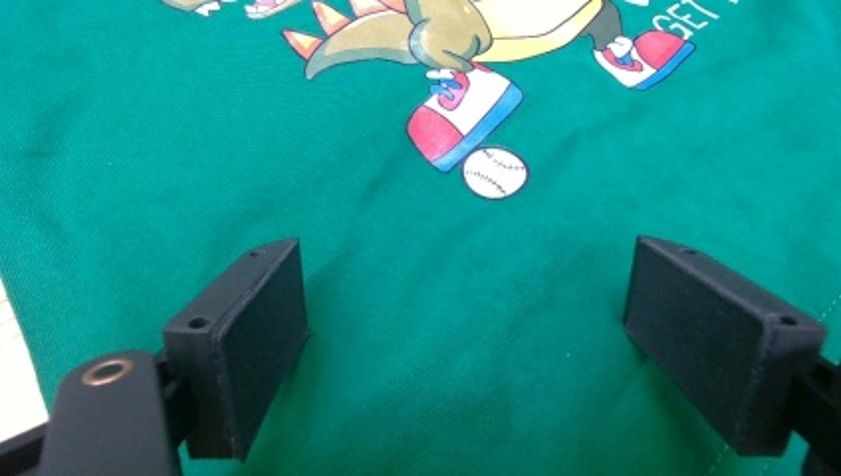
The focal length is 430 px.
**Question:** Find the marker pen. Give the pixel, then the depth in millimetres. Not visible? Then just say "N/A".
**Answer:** N/A

